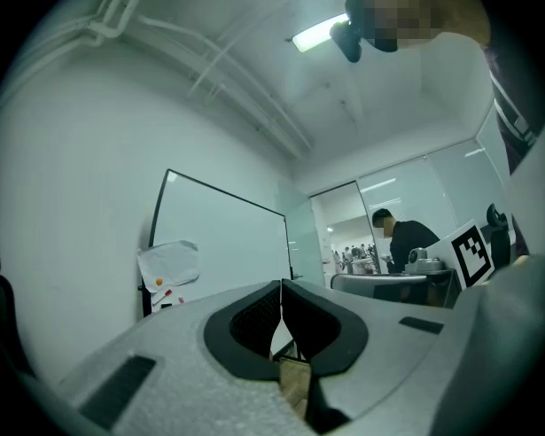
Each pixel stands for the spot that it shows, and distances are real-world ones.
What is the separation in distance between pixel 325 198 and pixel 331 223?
1.669 ft

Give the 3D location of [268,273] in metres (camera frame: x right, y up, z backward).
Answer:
(-0.032, -0.476, -1.100)

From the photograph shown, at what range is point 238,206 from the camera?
1.046 m

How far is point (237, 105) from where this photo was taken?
1.904 metres

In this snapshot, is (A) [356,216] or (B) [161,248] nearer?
(B) [161,248]

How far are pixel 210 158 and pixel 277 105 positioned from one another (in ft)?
4.976

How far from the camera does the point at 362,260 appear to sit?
184.9cm

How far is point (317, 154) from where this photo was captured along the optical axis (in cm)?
264.4

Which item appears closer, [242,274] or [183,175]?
[183,175]

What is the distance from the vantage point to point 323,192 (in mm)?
2474

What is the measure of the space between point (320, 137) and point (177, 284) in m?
3.387

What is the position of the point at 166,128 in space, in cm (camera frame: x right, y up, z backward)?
(-107.9, 88.7, -98.4)

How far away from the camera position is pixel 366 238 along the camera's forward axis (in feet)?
6.253

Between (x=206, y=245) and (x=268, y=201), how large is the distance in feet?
4.572

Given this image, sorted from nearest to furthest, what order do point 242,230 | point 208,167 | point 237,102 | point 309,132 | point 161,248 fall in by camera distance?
point 161,248 → point 242,230 → point 208,167 → point 237,102 → point 309,132

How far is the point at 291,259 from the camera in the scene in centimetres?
151.0

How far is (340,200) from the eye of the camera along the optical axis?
7.541ft

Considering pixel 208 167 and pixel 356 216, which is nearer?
pixel 208 167

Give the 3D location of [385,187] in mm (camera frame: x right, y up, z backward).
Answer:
(1801, 481, -1722)

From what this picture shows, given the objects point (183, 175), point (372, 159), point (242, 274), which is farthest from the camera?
point (372, 159)

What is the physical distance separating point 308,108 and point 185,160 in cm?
234.2

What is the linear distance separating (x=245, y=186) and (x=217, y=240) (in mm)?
1046

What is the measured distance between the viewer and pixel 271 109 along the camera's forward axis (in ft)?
6.524
